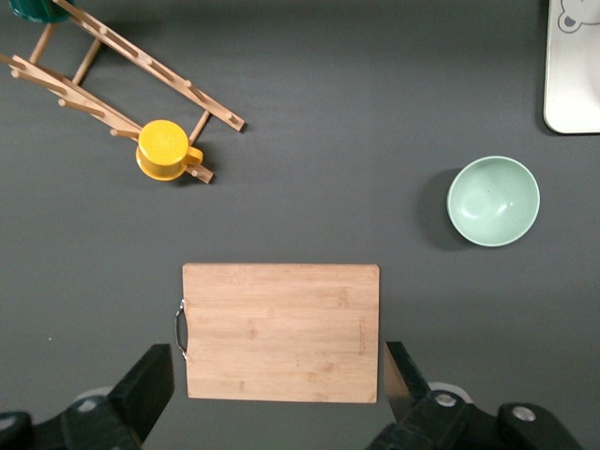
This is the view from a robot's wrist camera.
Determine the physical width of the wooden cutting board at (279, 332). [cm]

About 32.8cm.

